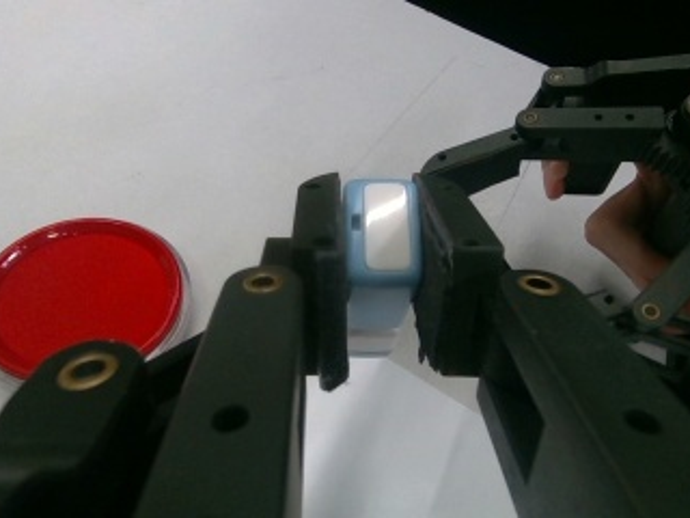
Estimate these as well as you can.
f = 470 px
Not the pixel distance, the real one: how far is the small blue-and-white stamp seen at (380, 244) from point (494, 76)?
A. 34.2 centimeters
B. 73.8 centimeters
A
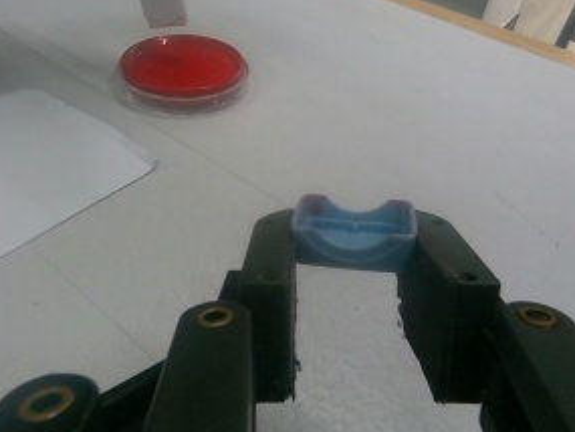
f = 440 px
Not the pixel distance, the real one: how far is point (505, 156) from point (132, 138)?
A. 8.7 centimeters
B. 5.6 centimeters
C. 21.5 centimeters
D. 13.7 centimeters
C
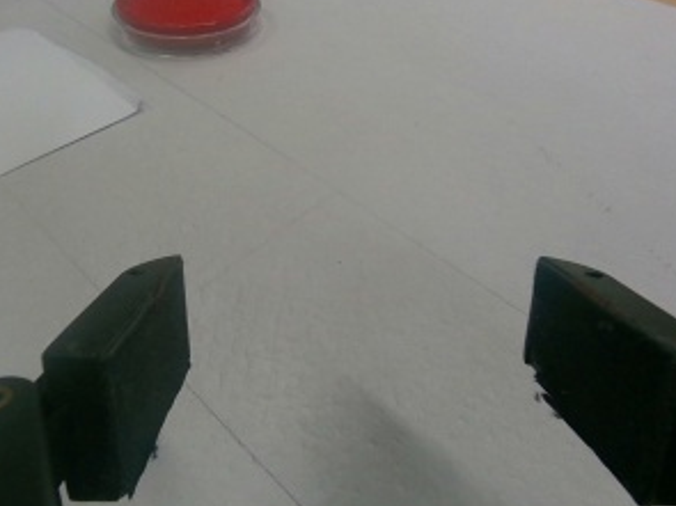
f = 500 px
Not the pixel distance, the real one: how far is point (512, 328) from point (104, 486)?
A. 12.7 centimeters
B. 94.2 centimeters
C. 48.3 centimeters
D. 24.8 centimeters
A
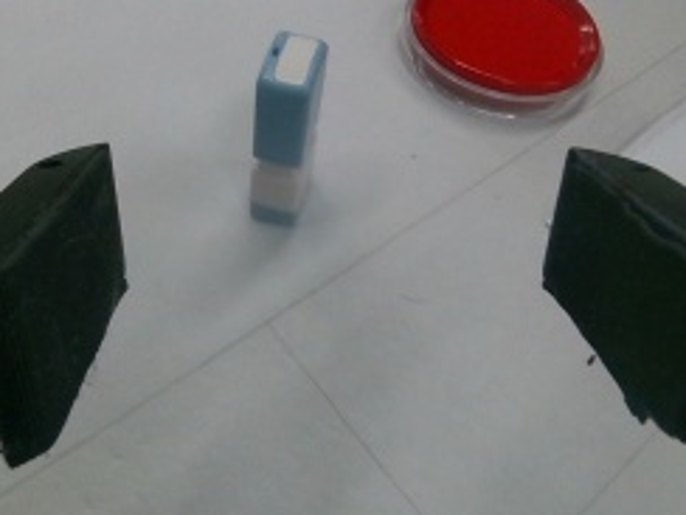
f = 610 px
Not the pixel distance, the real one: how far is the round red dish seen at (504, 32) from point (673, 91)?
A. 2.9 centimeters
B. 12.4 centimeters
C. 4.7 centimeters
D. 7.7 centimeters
D
